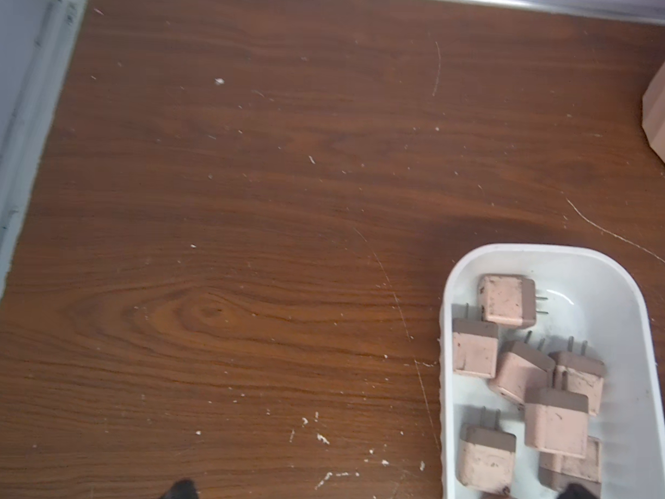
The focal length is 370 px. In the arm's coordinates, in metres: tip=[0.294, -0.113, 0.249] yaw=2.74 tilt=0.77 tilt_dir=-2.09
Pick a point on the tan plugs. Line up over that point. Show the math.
Tan plugs: at (556, 419)
Going straight down, the gripper lands at: (343, 419)
Error right in the image ~ 0.161 m
Error up in the image ~ 0.001 m
Image right, in the arm's axes = (cos(yaw), sin(yaw)) = (cos(2.74), sin(2.74)) = (-0.920, 0.391)
Image up, in the arm's axes = (-sin(yaw), cos(yaw)) = (-0.391, -0.920)
Move = error right * image right + error up * image up = 0.161 * (-0.920, 0.391) + 0.001 * (-0.391, -0.920) = (-0.149, 0.062) m
New position = tip + move = (0.294, -0.113) + (-0.149, 0.062) = (0.145, -0.051) m
Distance to move = sqrt((-0.149)**2 + 0.062**2) = 0.161 m
Lined up before the move (within 0.02 m)? 0.161 >= 0.02, so no
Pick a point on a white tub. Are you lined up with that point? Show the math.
White tub: at (633, 335)
Going straight down, the gripper lands at: (343, 419)
Error right in the image ~ 0.230 m
Error up in the image ~ 0.061 m
Image right, in the arm's axes = (cos(yaw), sin(yaw)) = (cos(2.74), sin(2.74)) = (-0.920, 0.391)
Image up, in the arm's axes = (-sin(yaw), cos(yaw)) = (-0.391, -0.920)
Move = error right * image right + error up * image up = 0.230 * (-0.920, 0.391) + 0.061 * (-0.391, -0.920) = (-0.235, 0.034) m
New position = tip + move = (0.294, -0.113) + (-0.235, 0.034) = (0.059, -0.079) m
Distance to move = sqrt((-0.235)**2 + 0.034**2) = 0.237 m
Lined up (within 0.02 m)? 0.237 >= 0.02, so no
